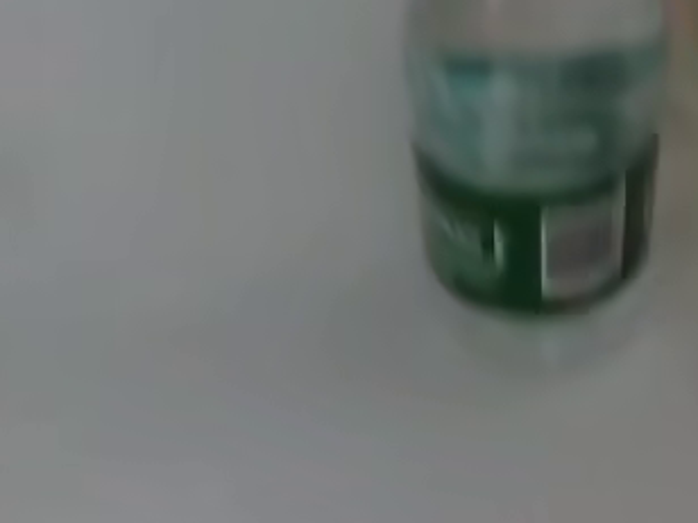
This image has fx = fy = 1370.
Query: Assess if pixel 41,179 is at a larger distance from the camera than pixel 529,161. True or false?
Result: true
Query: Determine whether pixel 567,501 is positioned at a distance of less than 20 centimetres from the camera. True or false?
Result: false
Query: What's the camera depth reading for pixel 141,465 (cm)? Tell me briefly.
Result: Estimated at 37.5 centimetres.
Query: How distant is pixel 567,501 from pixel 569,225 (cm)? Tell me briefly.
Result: About 7.5 centimetres.
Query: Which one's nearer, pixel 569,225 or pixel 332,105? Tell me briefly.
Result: Pixel 569,225, it seems.
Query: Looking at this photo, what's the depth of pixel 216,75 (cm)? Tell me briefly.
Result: Roughly 47.8 centimetres.
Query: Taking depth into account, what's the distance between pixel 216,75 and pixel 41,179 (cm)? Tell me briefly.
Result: Approximately 7.2 centimetres.
